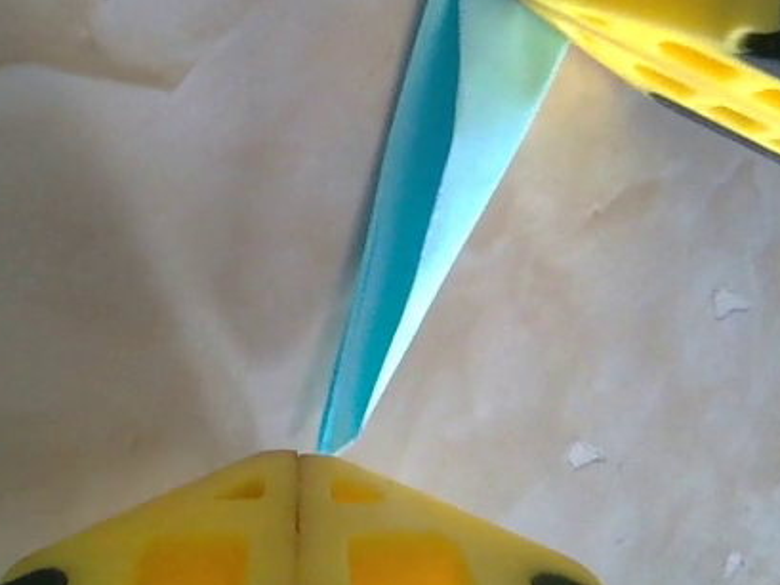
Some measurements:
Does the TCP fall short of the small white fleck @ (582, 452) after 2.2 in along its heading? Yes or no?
No.
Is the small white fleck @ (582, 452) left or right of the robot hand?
Right.
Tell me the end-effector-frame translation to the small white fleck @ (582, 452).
Right 2.1 in; down 1.1 in; forward 1.4 in.
